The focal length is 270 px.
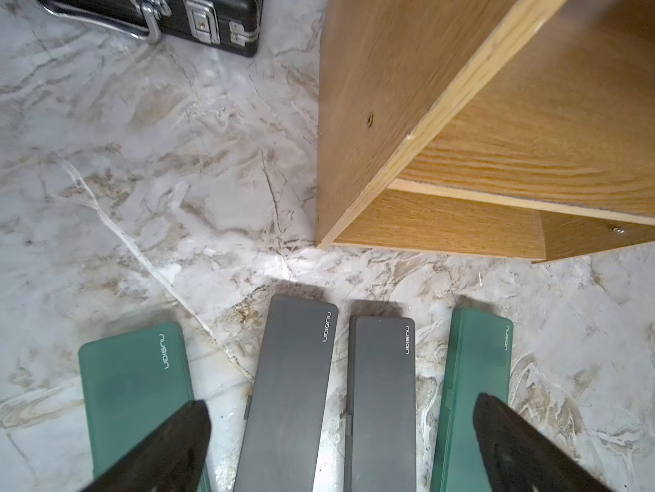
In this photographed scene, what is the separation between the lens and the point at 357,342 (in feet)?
0.902

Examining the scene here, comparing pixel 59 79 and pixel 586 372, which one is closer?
pixel 59 79

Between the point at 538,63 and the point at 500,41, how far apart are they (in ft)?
0.579

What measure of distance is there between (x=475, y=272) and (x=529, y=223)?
0.333ft

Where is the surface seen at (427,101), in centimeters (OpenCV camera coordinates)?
(3.7, -4.9, 10.1)

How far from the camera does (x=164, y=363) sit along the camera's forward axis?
236 mm

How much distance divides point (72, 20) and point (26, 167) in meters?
0.151

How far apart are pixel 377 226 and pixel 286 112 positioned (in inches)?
6.63

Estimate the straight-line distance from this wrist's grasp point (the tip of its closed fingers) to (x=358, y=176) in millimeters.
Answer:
126

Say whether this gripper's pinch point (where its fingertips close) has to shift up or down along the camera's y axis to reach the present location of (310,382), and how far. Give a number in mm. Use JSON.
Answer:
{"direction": "down", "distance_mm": 66}

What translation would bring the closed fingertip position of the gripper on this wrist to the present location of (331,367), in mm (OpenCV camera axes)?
(0, 67, 195)

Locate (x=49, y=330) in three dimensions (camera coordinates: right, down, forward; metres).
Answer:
(-0.236, 0.068, 0.246)

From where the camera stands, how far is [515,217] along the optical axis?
1.174ft

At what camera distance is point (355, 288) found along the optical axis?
31.2 centimetres

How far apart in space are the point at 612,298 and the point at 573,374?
14.1 centimetres

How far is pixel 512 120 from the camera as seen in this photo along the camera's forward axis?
0.179m

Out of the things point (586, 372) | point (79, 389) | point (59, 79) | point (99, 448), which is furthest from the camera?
point (586, 372)

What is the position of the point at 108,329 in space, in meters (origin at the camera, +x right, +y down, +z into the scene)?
(-0.195, 0.069, 0.255)

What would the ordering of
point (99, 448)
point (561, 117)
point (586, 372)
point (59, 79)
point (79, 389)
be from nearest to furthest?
point (561, 117) < point (99, 448) < point (79, 389) < point (59, 79) < point (586, 372)

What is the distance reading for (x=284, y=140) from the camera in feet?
1.081

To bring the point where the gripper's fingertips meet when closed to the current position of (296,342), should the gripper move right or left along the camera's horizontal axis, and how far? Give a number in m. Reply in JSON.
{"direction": "left", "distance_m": 0.034}

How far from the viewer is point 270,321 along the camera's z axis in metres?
0.261

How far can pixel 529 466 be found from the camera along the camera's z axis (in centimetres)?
6.3

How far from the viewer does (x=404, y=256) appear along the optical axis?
334 mm

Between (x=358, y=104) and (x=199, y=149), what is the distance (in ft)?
0.651

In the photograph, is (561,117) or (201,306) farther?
(201,306)

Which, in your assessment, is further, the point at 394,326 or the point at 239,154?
the point at 239,154
